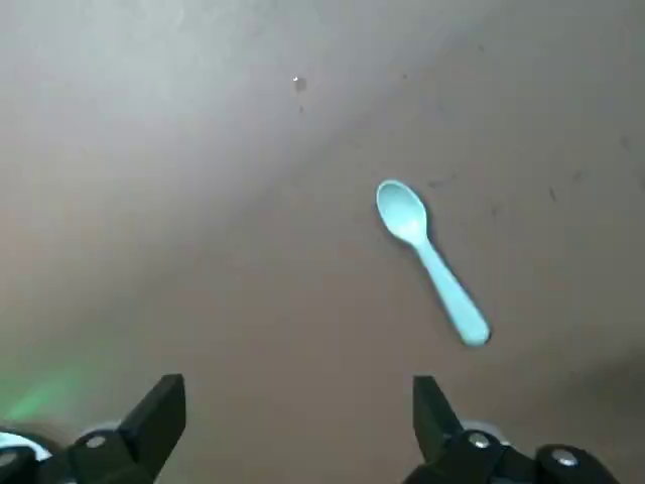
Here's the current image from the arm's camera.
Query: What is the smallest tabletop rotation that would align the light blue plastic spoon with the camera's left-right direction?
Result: 54°
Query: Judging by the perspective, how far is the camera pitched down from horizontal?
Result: 72°
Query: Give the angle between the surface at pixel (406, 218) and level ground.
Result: 3°
